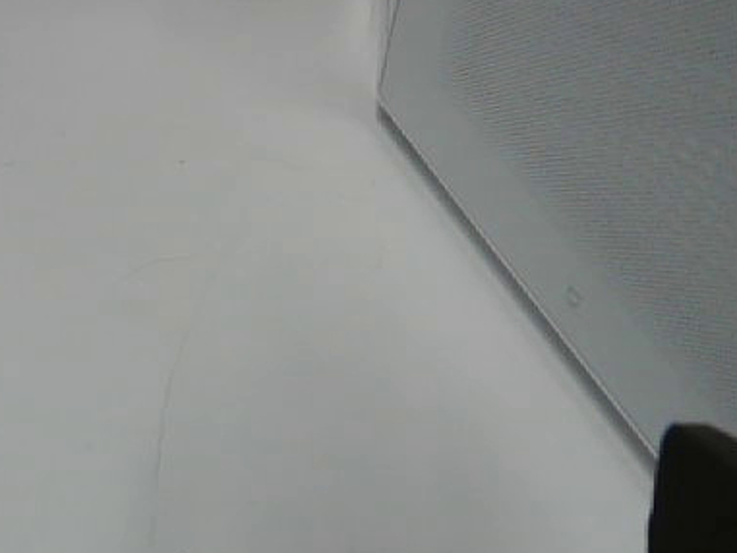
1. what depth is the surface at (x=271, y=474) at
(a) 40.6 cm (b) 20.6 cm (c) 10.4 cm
a
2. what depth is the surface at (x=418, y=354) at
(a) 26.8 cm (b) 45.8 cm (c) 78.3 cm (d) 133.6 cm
b
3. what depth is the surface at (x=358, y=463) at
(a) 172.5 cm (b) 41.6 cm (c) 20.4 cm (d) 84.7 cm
b
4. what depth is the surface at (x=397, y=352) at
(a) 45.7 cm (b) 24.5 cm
a
